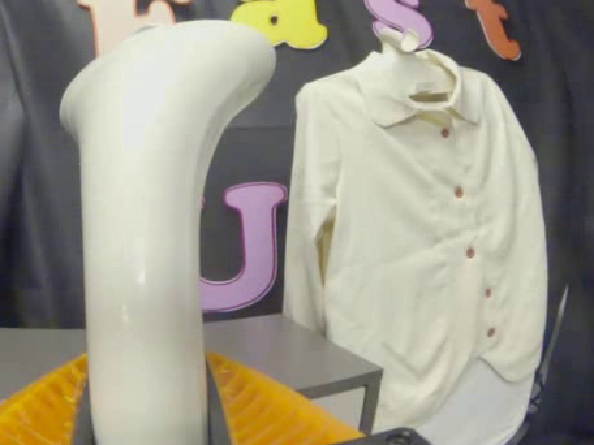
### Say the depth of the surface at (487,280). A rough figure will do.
59 centimetres

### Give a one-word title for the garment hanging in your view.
Shirt

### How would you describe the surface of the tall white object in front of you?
Smooth and glossy

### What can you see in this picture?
A cream garment with brown buttons hangs against a black backdrop decorated with colourful letters, with a grey surface below it and a tall white object and ribbed orange gripper fingers in the foreground.

